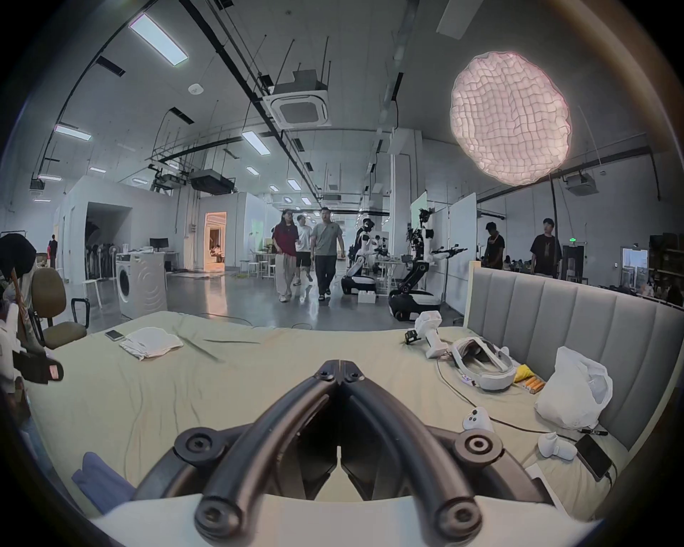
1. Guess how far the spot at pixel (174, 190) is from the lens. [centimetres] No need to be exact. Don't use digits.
Five hundred fifteen centimetres
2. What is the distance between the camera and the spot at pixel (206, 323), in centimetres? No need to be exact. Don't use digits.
Ninety-one centimetres
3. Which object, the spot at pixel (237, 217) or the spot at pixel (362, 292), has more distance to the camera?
The spot at pixel (237, 217)
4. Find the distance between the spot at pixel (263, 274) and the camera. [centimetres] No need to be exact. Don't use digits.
Five hundred eighty-one centimetres
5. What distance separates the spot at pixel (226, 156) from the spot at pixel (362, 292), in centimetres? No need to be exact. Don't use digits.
Six hundred fifty centimetres
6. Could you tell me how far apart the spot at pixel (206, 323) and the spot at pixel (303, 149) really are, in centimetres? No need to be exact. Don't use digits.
Seven hundred twelve centimetres
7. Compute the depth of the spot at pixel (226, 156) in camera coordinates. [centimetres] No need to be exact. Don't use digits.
Five hundred forty-eight centimetres
